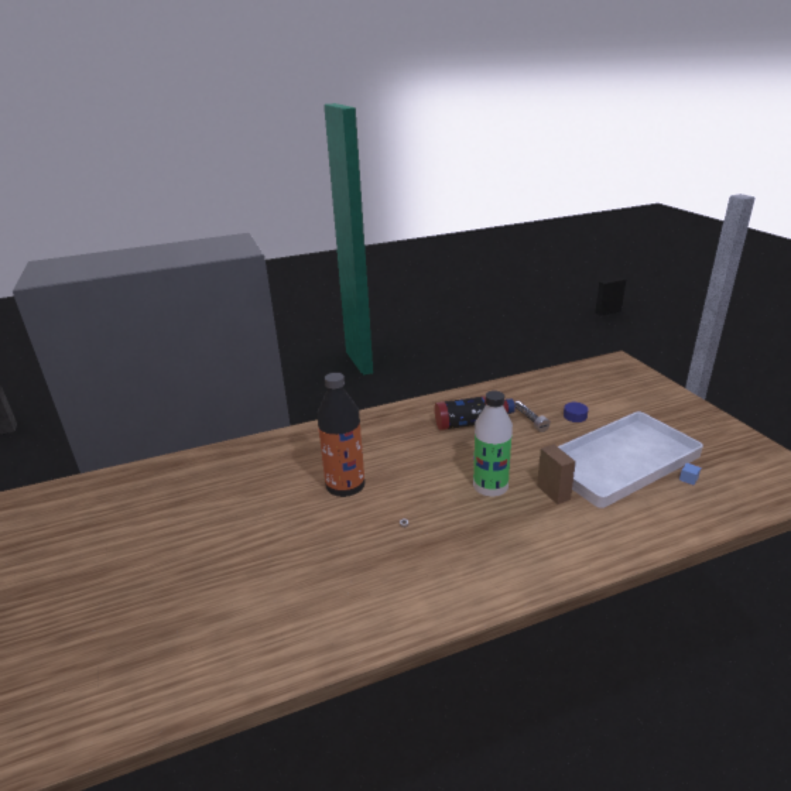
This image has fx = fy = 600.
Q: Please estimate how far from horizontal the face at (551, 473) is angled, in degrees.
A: 90 degrees
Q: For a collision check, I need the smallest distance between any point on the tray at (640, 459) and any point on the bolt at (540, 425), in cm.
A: 7.1 centimeters
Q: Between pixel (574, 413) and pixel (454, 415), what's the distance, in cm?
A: 24.2 centimeters
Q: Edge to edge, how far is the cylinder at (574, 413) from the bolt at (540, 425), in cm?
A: 5.2 centimeters
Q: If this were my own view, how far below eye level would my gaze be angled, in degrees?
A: 30 degrees
